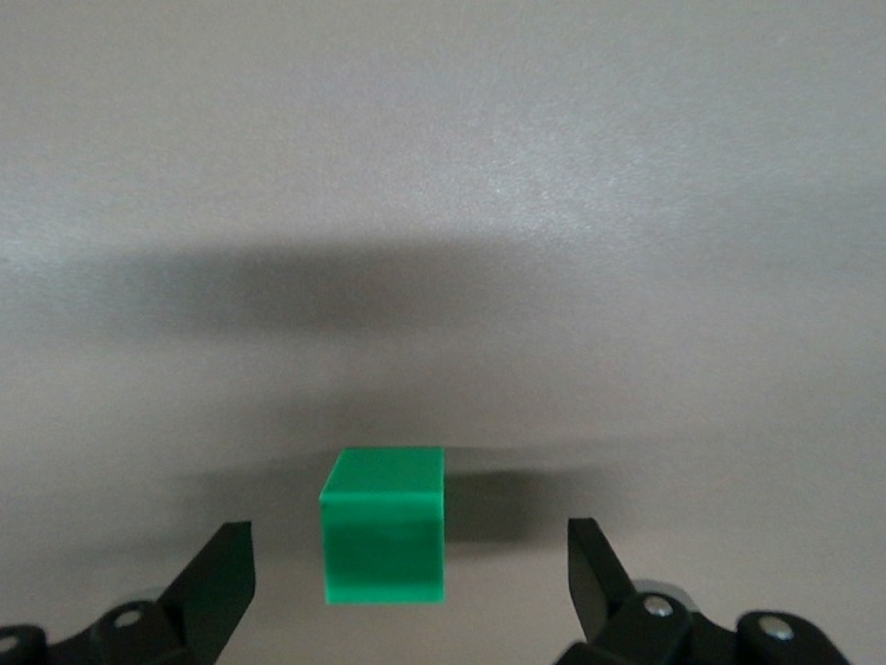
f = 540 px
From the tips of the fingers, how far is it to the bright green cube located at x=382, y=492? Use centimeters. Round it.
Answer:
2 centimeters
